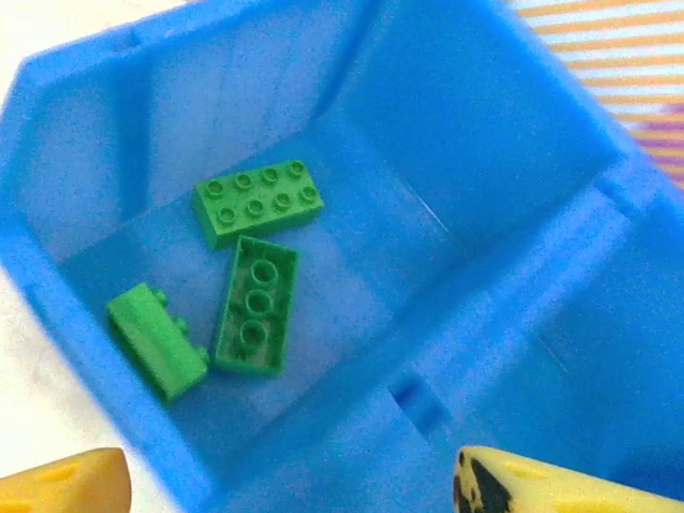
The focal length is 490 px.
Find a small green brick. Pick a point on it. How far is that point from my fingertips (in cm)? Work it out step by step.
Where the fingertips would meet: at (291, 473), depth ≈ 9.3 cm
Small green brick: at (154, 338), depth ≈ 20.1 cm
Forward = object depth - fingertip depth = 20.1 - 9.3 = 10.8 cm
Right of the fingertips ≈ -5.5 cm
Down from the fingertips ≈ -1.5 cm
Straight-line distance = sqrt(forward^2 + right^2 + down^2) = sqrt(10.8^2 + (-5.5)^2 + (-1.5)^2) = 12.2 cm
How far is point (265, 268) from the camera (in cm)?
23.8
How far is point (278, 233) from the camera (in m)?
0.27
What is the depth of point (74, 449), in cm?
21.0
